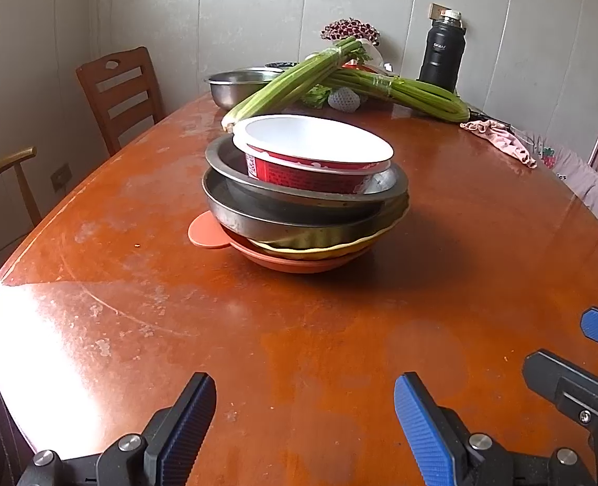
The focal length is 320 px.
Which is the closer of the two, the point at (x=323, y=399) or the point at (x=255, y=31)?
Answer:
point at (x=323, y=399)
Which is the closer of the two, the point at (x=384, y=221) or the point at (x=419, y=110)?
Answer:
point at (x=384, y=221)
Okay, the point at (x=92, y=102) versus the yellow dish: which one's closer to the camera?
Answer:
yellow dish
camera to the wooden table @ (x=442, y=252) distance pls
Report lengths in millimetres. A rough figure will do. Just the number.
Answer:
267
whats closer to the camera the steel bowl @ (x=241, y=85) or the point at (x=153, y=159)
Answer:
point at (x=153, y=159)
